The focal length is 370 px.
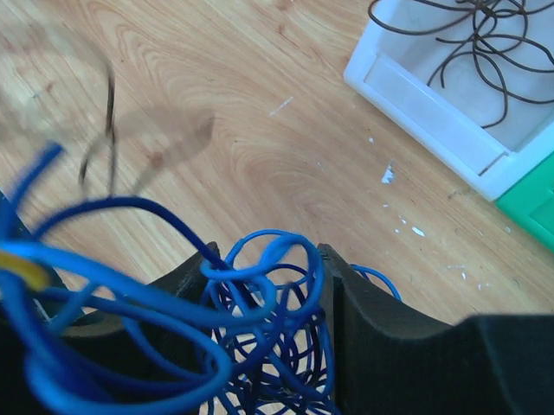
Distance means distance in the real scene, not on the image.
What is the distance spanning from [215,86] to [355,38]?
0.372ft

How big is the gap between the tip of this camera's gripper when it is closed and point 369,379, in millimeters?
93

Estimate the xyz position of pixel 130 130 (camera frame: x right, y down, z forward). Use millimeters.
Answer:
(-118, -62, 301)

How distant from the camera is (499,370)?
3.0 centimetres

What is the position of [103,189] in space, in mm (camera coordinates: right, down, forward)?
(-136, -14, 295)

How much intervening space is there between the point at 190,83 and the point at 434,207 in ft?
0.68

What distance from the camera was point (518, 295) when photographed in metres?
0.22

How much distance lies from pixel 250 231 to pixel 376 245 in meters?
0.09

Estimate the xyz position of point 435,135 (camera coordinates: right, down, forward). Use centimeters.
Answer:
(9.3, -4.2, 21.5)

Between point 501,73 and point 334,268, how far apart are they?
0.22 m

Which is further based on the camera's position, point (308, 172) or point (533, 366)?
point (308, 172)

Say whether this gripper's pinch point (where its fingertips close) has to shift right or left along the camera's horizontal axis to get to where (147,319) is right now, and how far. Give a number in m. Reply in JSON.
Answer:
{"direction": "left", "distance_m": 0.022}

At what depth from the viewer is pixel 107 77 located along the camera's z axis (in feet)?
1.04

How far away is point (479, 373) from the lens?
0.104ft

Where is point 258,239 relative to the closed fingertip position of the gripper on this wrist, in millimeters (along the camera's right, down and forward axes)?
(-10, 3, 111)

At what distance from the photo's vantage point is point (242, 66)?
29.2cm

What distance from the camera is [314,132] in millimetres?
269

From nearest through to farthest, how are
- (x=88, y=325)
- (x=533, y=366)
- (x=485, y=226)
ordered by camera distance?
(x=533, y=366)
(x=88, y=325)
(x=485, y=226)

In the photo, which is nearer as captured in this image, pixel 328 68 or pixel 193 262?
pixel 193 262

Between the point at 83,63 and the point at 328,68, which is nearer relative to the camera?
the point at 328,68

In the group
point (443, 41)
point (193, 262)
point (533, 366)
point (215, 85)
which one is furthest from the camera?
point (215, 85)

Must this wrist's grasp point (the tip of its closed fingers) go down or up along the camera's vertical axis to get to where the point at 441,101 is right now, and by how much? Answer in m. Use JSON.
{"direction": "up", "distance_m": 0.079}

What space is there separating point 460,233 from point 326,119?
11.9 centimetres

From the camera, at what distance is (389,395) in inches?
2.11

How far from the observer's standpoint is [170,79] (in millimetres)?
302

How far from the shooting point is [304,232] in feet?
0.84

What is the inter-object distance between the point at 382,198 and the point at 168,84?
19.2cm
